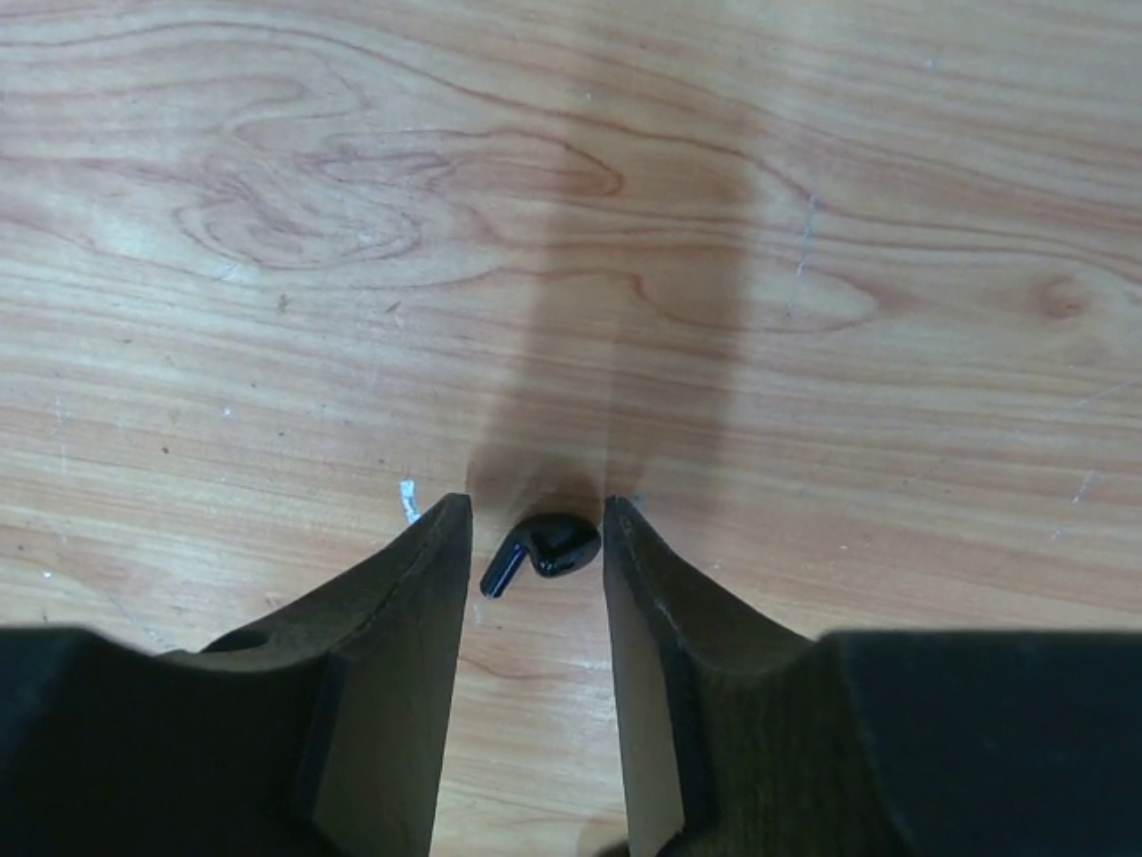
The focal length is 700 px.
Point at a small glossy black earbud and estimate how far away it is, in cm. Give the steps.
Location: (561, 543)
Edges: (525, 520), (545, 577)
Size in the image = √((545 − 525)² + (577 − 520)²) = 60 px
Physical size ≈ 1.4 cm
Distance from the camera = focal length × physical size ÷ size in the image = 700 × 1.4 ÷ 60 = 16.3 cm
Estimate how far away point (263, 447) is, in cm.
15.4
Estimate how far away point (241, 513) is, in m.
0.164
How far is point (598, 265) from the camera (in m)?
0.126
